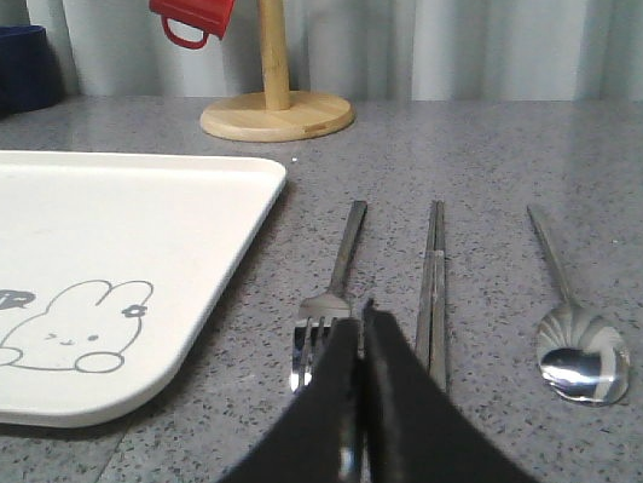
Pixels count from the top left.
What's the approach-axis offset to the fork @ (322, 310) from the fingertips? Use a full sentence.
Measured along the approach axis, the fingertips are short of the fork @ (322, 310) by 13.2 cm.
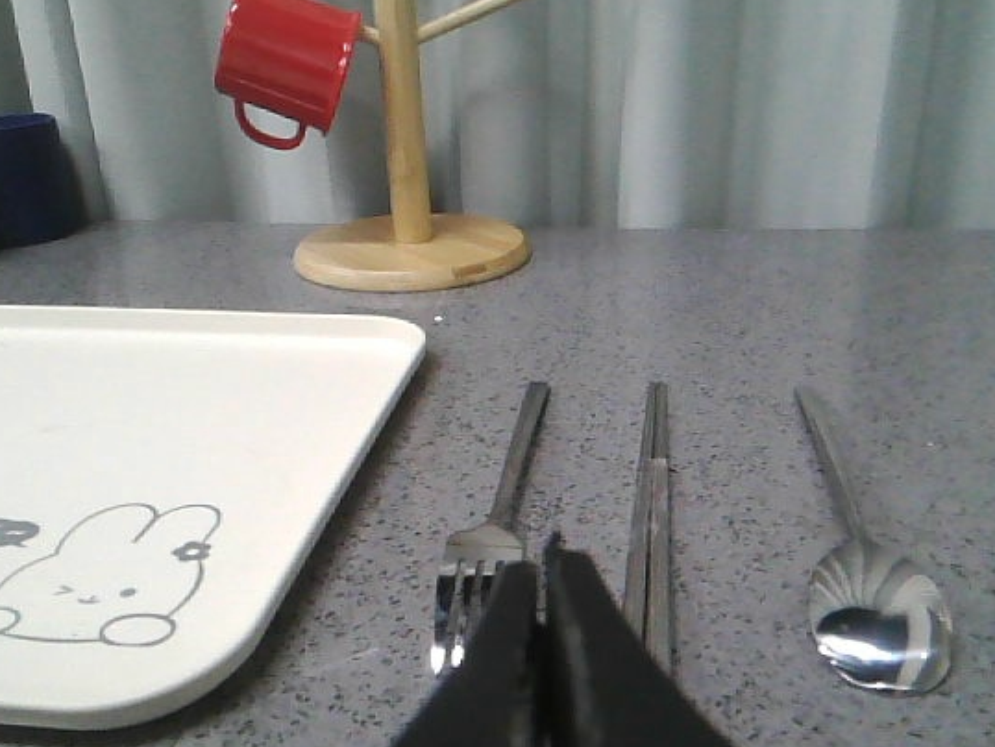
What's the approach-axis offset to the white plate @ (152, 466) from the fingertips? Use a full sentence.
Measured along the approach axis, the fingertips are short of the white plate @ (152, 466) by 20.7 cm.
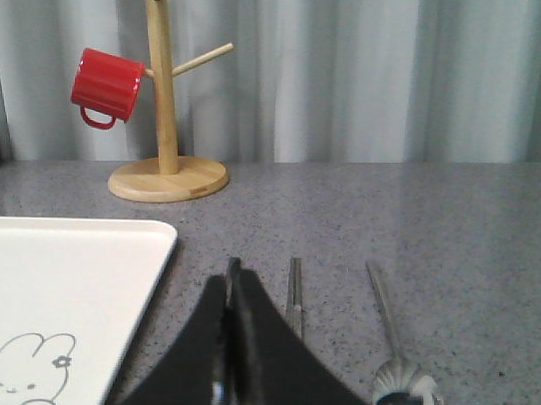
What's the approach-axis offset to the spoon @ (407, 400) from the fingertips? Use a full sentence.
Measured along the approach axis, the fingertips are short of the spoon @ (407, 400) by 11.0 cm.
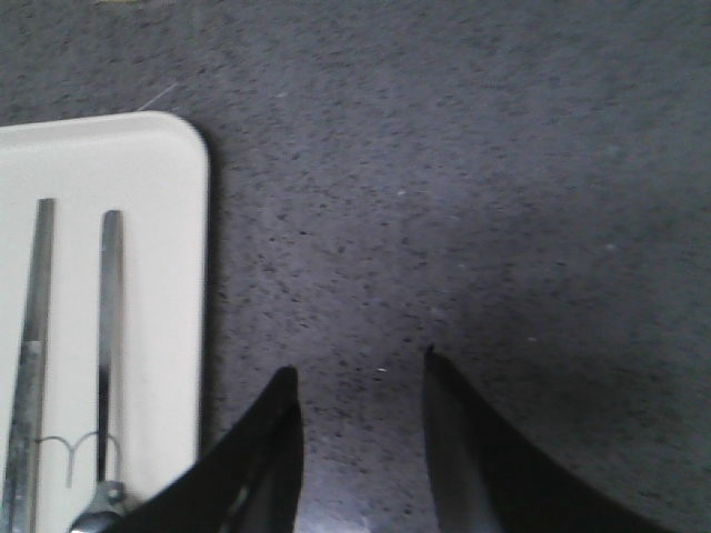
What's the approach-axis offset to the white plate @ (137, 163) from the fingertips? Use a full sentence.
Measured along the approach axis, the fingertips are short of the white plate @ (137, 163) by 19.0 cm.
